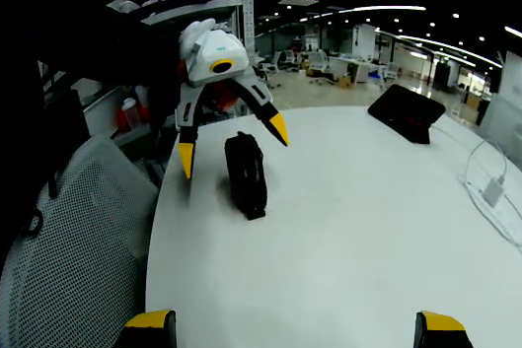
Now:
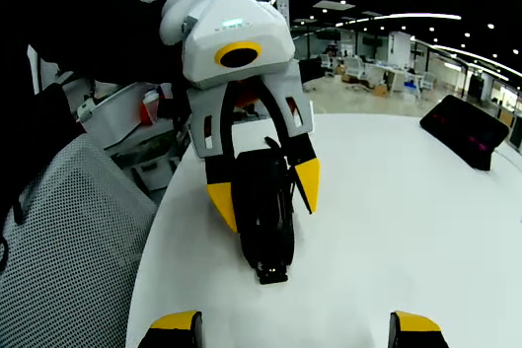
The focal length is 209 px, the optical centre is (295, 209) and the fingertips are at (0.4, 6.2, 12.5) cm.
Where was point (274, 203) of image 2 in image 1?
[254, 164]
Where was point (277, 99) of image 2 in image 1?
[246, 87]
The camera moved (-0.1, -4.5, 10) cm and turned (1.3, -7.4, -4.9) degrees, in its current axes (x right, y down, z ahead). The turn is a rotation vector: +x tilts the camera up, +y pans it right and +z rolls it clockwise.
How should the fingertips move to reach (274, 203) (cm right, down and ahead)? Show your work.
In image 1: (254, 164)
Lens distortion: small
Without the rotation = (254, 164) rotated by (-1.3, 7.4, 4.9) degrees = (285, 167)
Parallax in y = 167 - 203 = -36 px
Pixels from centre = 167 - 209 = -42 px
Depth = (focal length * move down - pixels from centre * move ahead) / parallax = (209 * (-4.5) - (-42) * 10) / (-36) = (-940.5 - (-420)) / (-36) = -520.5 / (-36) = 14.5 cm
Right of the camera = (x - centre x) * depth / focal length = (274 - 295) * 14.5 / 209 = -1.5 cm
Down from the camera = (y - centre y) * depth / focal length = (203 - 209) * 14.5 / 209 = -0.4 cm
Offset = (right, down, depth) - fingertips = (-1.5, -0.4, 14.5) - (0.4, 6.2, 12.5) = (-1.9, -6.6, 2.0) cm
Between the fingers? no
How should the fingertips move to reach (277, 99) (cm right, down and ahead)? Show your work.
In image 1: (246, 87)
Lens distortion: too large to triangulate
Estimated depth: about 15.0 cm
Right of the camera: about -1.4 cm
Down from the camera: about -8.8 cm
Offset = (right, down, depth) - fingertips = (-1.4, -8.8, 15.0) - (0.4, 6.2, 12.5) = (-1.8, -15.0, 2.5) cm
Between the fingers? no
